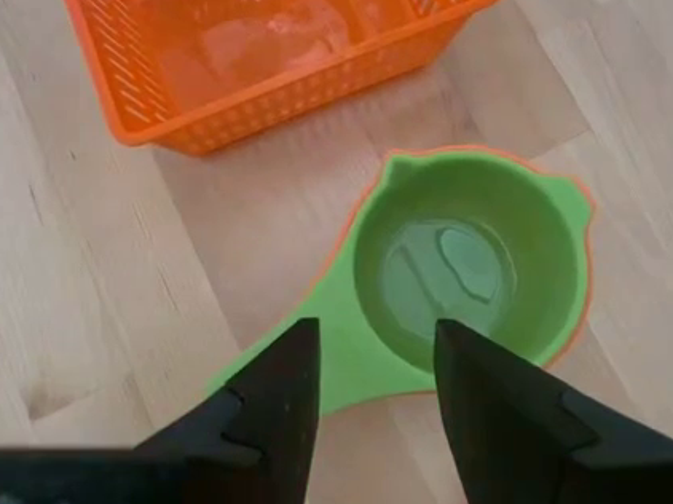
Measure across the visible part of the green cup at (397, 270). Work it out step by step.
Real span ≈ 7.0 cm
Edge pixels: (378, 180), (424, 389)
Span in the image = √((424 − 378)² + (389 − 180)²) = 214 px
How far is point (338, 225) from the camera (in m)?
0.23
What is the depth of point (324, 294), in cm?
17.0
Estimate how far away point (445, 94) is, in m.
0.24
